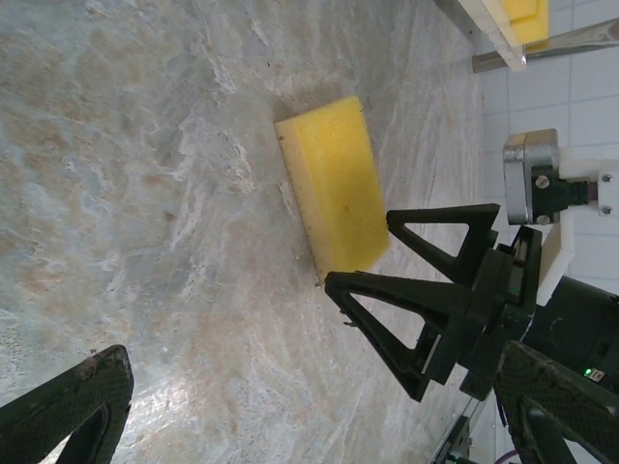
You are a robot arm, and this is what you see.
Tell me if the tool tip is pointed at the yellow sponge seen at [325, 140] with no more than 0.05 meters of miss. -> Yes.
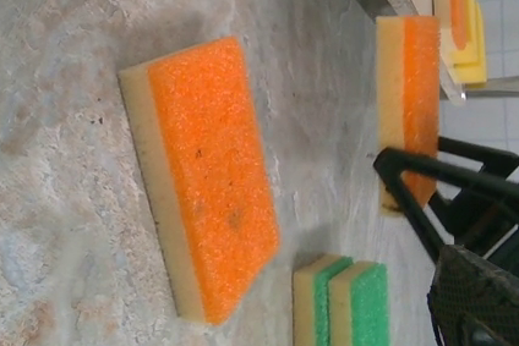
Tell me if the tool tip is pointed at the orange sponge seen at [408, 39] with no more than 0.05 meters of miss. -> No.
